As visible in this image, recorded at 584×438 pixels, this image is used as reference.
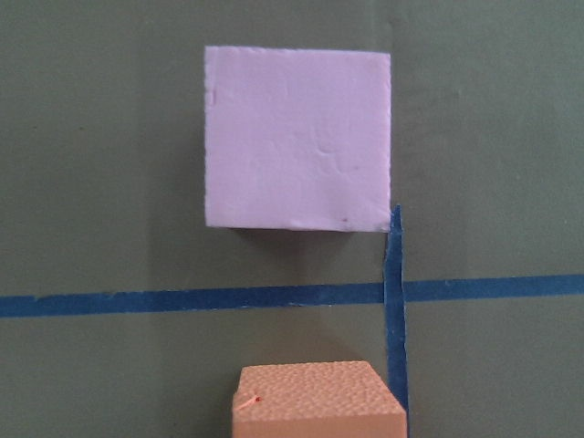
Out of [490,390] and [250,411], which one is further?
[490,390]

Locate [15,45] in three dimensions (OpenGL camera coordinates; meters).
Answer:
(-0.128, 0.081, -0.195)

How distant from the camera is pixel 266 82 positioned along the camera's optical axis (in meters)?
0.141

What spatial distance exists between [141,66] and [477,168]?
167 mm

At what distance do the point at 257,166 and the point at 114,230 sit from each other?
93 millimetres

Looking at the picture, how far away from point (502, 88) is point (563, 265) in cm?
9.2

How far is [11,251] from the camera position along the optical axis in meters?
0.194

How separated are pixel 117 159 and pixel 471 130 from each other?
17.0cm

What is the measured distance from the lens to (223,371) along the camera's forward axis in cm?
19.8

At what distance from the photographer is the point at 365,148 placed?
14.3 cm

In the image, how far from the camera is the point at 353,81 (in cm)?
14.2

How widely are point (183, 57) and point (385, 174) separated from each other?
0.117m

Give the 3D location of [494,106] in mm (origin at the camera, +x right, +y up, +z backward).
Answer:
(99, 56, -207)

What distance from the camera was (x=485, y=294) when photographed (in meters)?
0.205

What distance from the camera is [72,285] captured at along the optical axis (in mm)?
195

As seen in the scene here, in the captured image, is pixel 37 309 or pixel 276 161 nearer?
pixel 276 161

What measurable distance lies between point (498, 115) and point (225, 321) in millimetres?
165

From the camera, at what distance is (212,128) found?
0.140 m

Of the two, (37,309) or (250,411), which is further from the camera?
(37,309)

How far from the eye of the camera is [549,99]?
0.683 feet

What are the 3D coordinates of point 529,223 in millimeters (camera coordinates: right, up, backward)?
(116, -1, -207)
